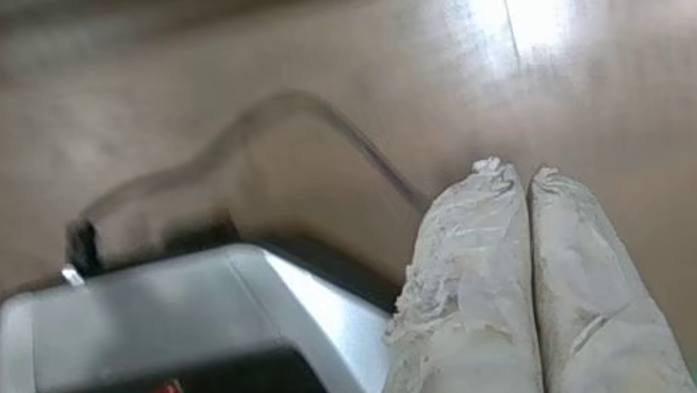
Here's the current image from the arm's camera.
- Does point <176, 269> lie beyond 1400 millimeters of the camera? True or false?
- false
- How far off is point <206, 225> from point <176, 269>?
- 253 millimeters
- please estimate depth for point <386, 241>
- 987 millimeters
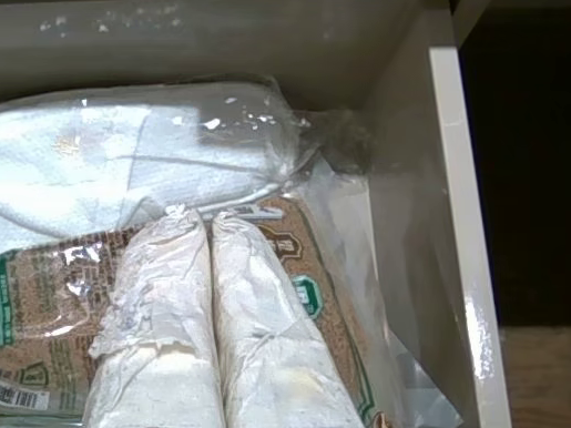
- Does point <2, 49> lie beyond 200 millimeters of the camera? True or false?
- true
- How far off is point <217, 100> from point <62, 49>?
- 115 millimeters
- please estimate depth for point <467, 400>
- 393 millimeters
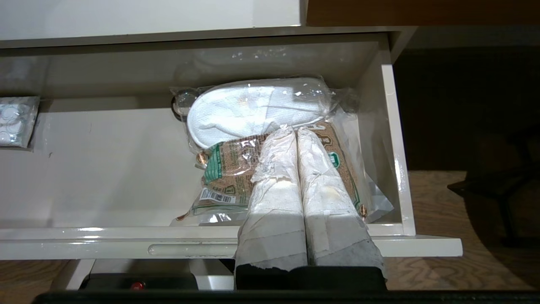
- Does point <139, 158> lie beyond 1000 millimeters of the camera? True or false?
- false
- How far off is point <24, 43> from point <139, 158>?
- 249 millimeters
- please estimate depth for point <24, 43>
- 383 millimeters
